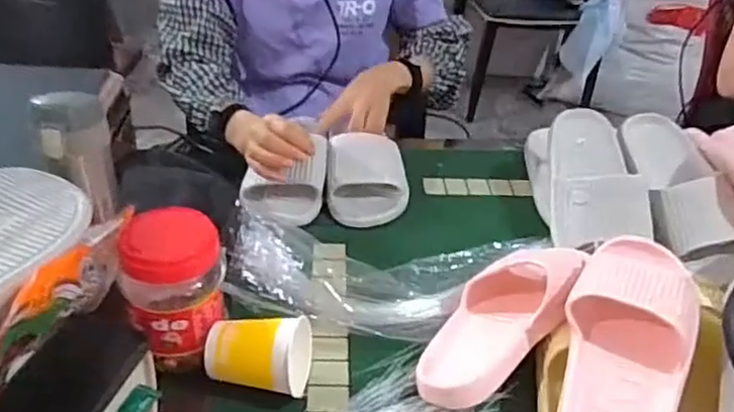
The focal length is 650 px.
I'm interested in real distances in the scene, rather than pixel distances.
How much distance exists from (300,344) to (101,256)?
0.189 m

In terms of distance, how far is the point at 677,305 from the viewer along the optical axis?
0.578 metres

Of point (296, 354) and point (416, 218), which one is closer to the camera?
point (296, 354)

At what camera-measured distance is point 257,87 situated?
3.573 feet

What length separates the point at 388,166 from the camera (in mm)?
856

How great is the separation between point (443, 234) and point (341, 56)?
1.259 ft

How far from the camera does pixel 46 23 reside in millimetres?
1190

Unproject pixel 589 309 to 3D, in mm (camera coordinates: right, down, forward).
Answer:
(196, 91, 574)

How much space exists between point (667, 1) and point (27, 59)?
234.1 cm

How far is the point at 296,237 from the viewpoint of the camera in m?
0.712

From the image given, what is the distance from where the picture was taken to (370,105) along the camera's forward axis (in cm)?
90.7

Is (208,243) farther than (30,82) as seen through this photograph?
No

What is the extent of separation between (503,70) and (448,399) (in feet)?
7.760

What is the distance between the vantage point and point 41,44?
1201 millimetres

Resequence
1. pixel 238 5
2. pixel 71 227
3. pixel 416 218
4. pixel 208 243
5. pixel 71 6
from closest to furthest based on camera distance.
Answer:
1. pixel 71 227
2. pixel 208 243
3. pixel 416 218
4. pixel 238 5
5. pixel 71 6

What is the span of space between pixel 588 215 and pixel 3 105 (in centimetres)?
72.5

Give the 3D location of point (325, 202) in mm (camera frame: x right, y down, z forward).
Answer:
(-54, -5, 843)

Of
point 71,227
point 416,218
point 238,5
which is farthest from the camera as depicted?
point 238,5

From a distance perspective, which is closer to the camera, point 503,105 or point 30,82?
point 30,82

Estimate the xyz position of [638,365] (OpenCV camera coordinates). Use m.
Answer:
(0.229, 0.134, 0.551)

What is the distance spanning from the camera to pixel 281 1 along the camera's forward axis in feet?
3.332

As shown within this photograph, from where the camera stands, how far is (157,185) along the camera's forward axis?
2.375 feet

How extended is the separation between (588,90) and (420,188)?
1823 millimetres
